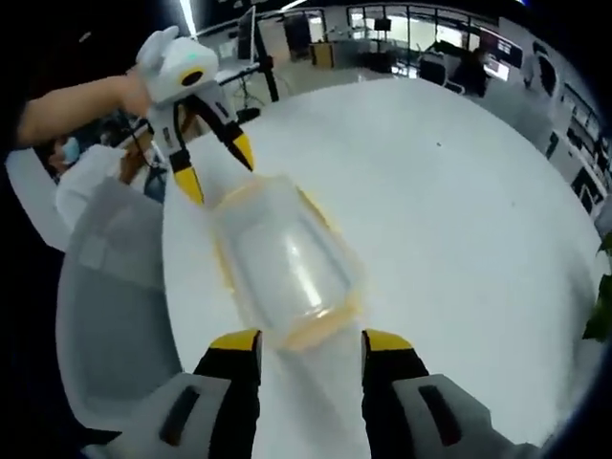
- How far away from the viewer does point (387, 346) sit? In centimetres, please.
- 8.2 centimetres
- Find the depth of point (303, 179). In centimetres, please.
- 33.5 centimetres
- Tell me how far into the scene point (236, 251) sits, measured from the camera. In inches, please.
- 10.9 inches
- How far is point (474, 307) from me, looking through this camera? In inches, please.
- 7.1 inches
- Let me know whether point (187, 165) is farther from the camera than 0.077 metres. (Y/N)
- Y
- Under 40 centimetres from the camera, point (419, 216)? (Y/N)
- Y
